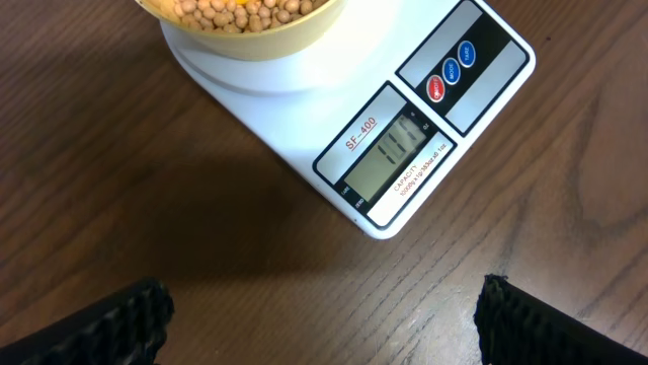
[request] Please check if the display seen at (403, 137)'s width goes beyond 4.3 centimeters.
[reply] no
